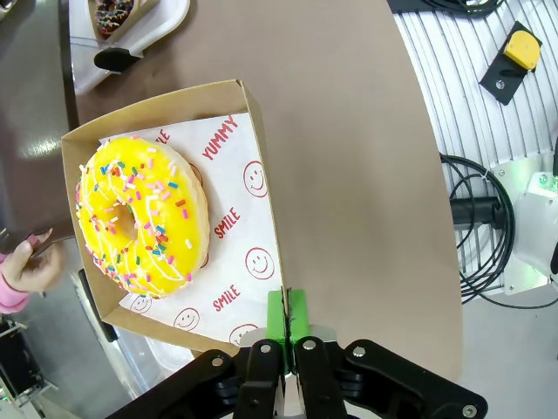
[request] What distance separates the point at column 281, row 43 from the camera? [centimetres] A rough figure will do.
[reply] I'd say 37 cm.
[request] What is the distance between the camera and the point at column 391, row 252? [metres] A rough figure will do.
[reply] It's about 0.39 m away.
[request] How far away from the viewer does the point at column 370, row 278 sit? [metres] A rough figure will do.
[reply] Around 0.40 m.
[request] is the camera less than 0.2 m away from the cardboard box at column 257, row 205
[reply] yes
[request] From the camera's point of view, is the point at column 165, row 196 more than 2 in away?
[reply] yes
